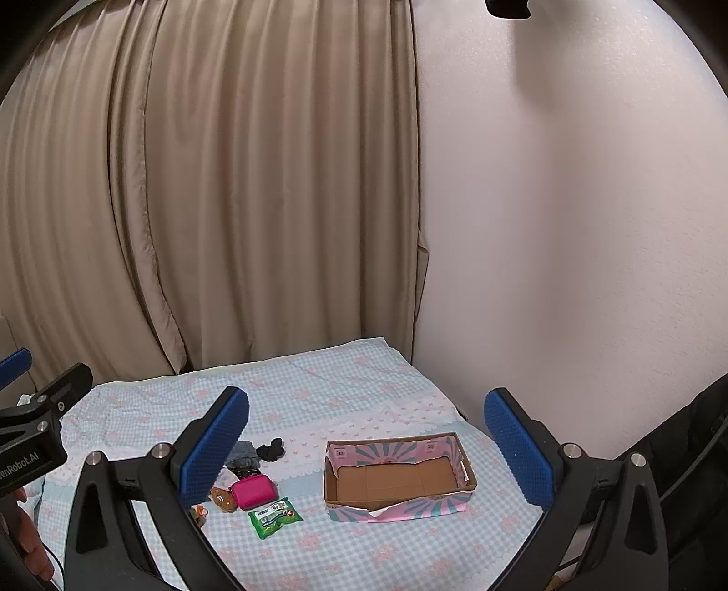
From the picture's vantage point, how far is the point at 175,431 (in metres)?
0.693

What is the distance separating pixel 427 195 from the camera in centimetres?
109.7

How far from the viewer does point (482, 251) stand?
2.889 ft

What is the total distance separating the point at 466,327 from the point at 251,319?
87.3cm

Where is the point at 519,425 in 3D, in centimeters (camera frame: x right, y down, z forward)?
(5.5, 4.2, 8.3)

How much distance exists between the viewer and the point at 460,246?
0.978 meters

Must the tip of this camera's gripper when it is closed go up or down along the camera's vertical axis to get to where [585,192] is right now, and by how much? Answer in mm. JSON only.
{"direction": "up", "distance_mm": 316}

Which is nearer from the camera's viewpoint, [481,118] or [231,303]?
[481,118]

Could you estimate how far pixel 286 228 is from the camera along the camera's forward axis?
1001 mm

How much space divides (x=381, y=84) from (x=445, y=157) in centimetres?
39.6

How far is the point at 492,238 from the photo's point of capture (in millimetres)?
823

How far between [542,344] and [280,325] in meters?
1.015

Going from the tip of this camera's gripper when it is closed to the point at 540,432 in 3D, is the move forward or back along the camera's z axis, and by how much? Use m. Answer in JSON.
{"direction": "back", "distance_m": 0.053}

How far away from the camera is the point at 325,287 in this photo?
1176 mm

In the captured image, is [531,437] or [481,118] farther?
[481,118]

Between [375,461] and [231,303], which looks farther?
[231,303]

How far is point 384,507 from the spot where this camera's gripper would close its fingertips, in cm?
51.4

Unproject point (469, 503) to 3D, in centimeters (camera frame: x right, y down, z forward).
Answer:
(25.5, 47.5, 52.6)

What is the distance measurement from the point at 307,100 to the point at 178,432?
3.942ft

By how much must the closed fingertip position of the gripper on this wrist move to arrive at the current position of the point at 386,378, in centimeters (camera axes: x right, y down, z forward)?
(7.6, 22.2, 88.7)

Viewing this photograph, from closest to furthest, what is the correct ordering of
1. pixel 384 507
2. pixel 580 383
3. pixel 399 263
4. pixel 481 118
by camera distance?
pixel 384 507, pixel 580 383, pixel 481 118, pixel 399 263

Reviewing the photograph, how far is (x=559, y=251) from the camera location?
0.598m

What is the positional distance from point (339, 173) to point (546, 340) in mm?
918

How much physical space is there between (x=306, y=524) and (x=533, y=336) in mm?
798

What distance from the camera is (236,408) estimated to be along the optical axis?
100mm

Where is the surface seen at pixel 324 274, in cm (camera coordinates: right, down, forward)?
(-16.8, -14.2, 114.6)

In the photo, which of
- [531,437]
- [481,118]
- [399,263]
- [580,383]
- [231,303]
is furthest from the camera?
[399,263]
